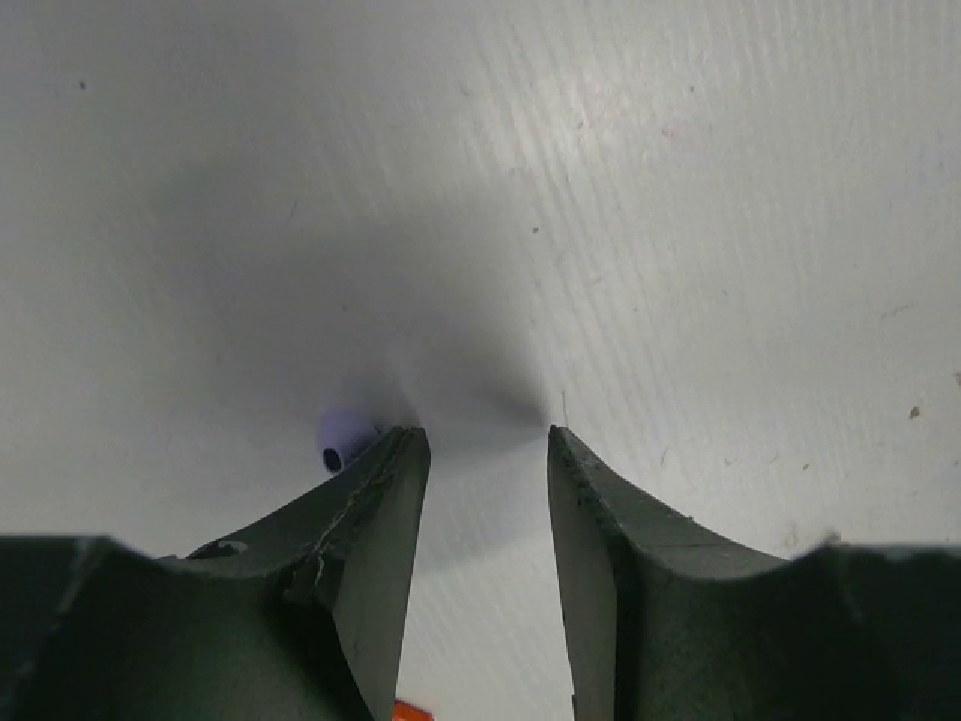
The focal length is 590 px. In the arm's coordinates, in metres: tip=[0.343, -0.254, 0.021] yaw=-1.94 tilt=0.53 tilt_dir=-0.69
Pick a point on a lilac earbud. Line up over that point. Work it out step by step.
Lilac earbud: pixel (346, 431)
Spot straight below the gripper: (479, 430)
Offset right in the image ~ -0.033 m
Offset up in the image ~ 0.003 m
Image right, in the arm's axes = (cos(yaw), sin(yaw)) = (cos(-1.94), sin(-1.94)) = (-0.361, -0.933)
Image up, in the arm's axes = (-sin(yaw), cos(yaw)) = (0.933, -0.361)
Move = offset right * image right + offset up * image up = -0.033 * (-0.361, -0.933) + 0.003 * (0.933, -0.361) = (0.015, 0.030) m
Goal = tip + move = (0.343, -0.254) + (0.015, 0.030) = (0.358, -0.224) m
Length of the move = sqrt(0.015**2 + 0.030**2) = 0.034 m
Already lined up (within 0.02 m)? 0.034 >= 0.02, so no
